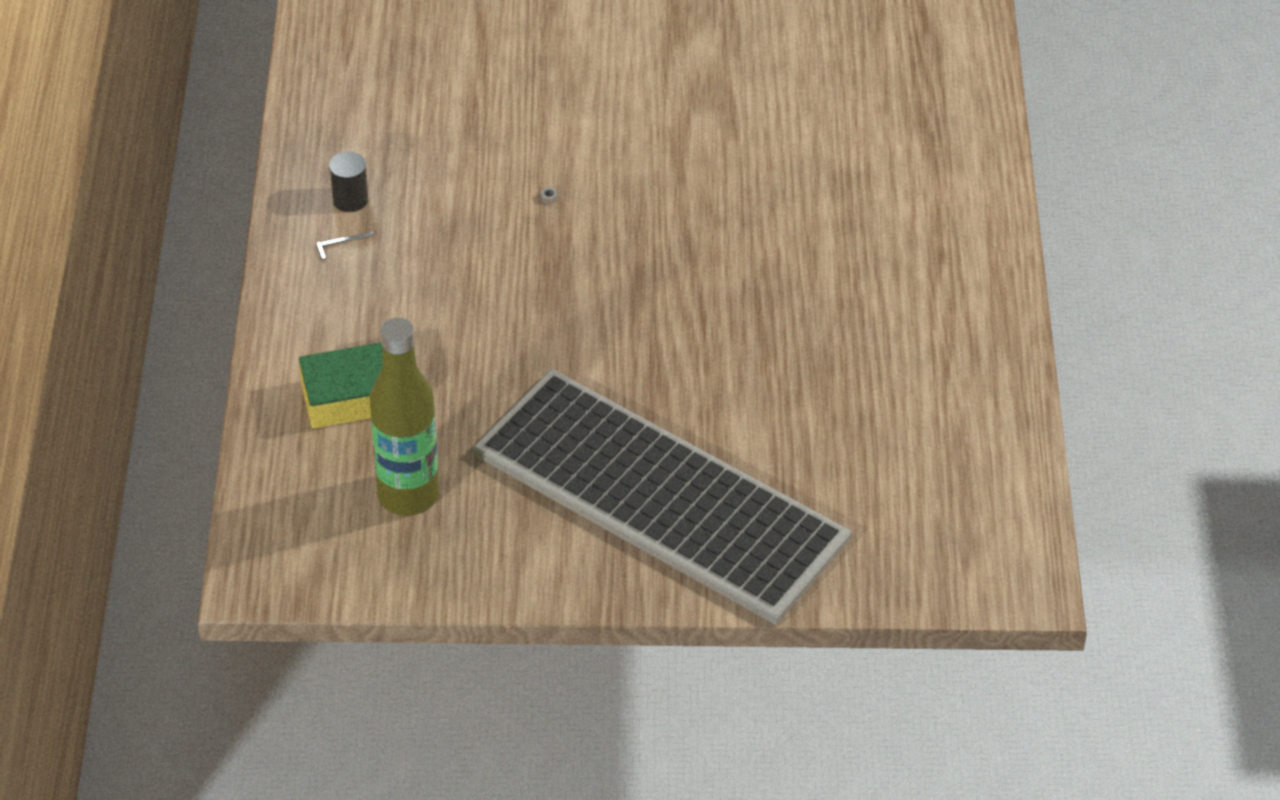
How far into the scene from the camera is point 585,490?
9.682ft

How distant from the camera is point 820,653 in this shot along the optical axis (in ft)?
12.068

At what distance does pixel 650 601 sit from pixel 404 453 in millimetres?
270

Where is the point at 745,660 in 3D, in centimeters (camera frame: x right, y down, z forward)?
(12.7, 31.2, 367.0)

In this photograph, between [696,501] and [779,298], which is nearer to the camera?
[696,501]

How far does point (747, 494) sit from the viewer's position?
295.0 cm

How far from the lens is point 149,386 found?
395.2 centimetres

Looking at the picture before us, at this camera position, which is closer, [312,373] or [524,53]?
[312,373]

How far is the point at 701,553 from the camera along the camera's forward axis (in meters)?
2.901

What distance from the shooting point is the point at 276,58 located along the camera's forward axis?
11.099 ft

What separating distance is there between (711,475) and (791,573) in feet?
0.463

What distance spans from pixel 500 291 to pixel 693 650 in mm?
702

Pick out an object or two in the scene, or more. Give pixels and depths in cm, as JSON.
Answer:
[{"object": "sponge", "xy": [340, 383], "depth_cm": 301.0}, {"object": "cylinder", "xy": [349, 182], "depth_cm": 319.1}]

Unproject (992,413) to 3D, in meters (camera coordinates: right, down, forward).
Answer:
(0.351, 0.013, 3.047)

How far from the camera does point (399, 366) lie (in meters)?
2.812

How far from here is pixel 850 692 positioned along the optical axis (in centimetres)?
364.0

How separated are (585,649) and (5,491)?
0.846 meters

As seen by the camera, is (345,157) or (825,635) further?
(345,157)
